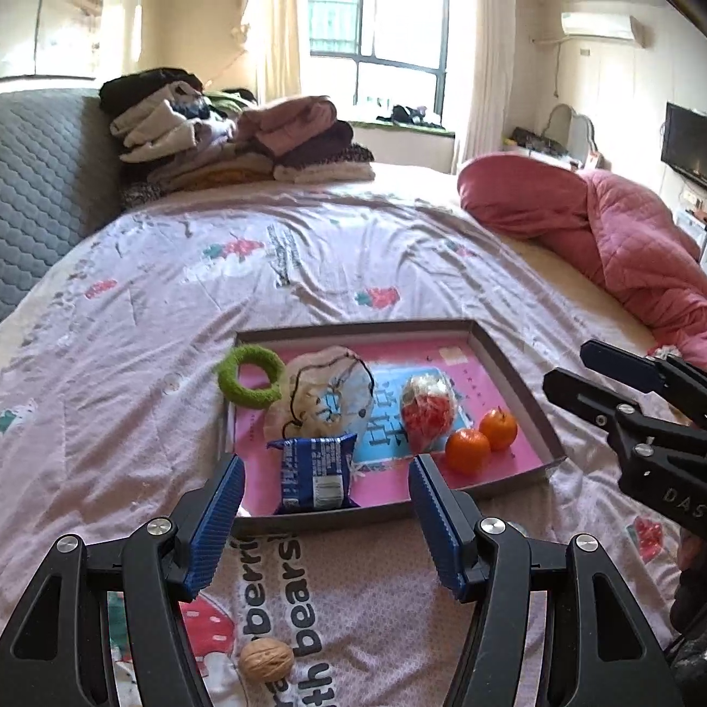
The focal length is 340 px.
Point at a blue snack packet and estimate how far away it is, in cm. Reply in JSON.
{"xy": [316, 473], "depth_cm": 23.8}
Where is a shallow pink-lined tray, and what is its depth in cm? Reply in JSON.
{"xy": [509, 376], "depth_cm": 34.3}
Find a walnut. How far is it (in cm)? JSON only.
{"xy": [266, 658], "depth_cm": 14.8}
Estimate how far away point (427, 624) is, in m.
0.180
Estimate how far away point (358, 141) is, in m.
2.312
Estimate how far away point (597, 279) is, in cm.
60.5
